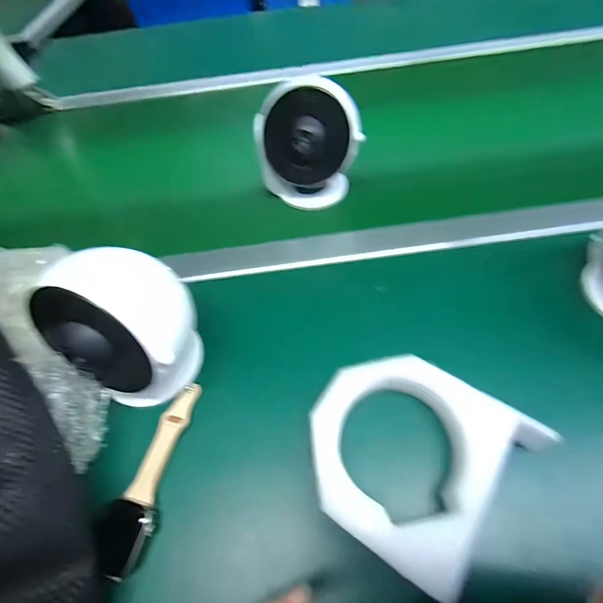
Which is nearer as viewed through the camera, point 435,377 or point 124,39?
point 435,377

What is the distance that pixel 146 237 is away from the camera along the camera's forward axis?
2.977ft

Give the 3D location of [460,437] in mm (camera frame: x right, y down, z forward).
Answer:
(108, 93, 232)

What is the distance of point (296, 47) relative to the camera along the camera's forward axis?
107.3cm

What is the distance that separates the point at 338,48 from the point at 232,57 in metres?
0.34

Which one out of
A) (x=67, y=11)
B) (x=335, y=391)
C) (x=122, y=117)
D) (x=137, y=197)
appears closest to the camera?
(x=335, y=391)

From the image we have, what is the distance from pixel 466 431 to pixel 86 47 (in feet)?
3.53

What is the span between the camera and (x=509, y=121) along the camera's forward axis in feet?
3.04

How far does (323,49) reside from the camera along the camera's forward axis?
1085 millimetres

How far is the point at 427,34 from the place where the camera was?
3.333ft

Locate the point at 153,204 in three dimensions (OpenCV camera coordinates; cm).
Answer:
(-39.3, -25.9, 90.3)

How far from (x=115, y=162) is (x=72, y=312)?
2.366 ft

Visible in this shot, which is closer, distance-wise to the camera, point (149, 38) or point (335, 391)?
point (335, 391)

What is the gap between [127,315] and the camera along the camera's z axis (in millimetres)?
211

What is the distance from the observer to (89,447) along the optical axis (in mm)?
239

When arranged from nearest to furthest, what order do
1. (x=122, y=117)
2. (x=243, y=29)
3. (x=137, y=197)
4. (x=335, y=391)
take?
(x=335, y=391) → (x=122, y=117) → (x=137, y=197) → (x=243, y=29)

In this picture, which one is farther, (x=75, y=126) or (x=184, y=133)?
(x=184, y=133)

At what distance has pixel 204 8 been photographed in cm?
157.8

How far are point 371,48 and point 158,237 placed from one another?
88.8cm

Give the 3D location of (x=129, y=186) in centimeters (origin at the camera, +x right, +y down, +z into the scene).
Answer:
(-42.1, -28.2, 83.4)

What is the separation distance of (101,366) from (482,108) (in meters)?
1.15

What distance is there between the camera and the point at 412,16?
1001mm

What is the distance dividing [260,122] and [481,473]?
1.223 feet
